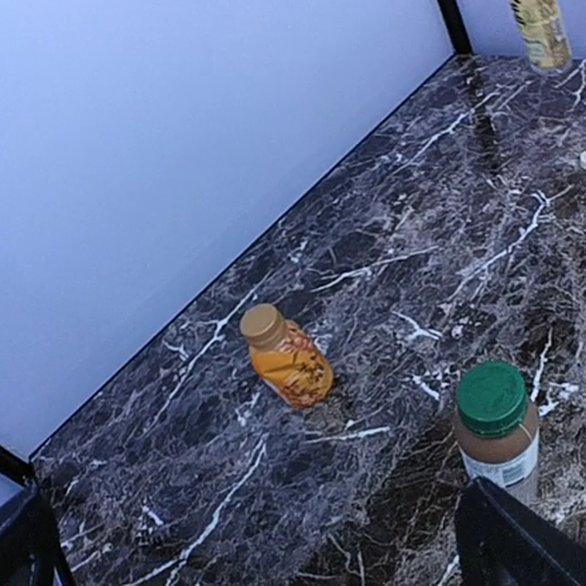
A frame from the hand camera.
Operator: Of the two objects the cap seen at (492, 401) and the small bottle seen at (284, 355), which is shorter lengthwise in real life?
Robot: the cap
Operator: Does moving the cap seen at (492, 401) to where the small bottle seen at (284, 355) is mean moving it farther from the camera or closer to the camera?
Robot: farther
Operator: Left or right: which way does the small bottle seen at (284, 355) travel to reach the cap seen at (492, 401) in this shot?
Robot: right
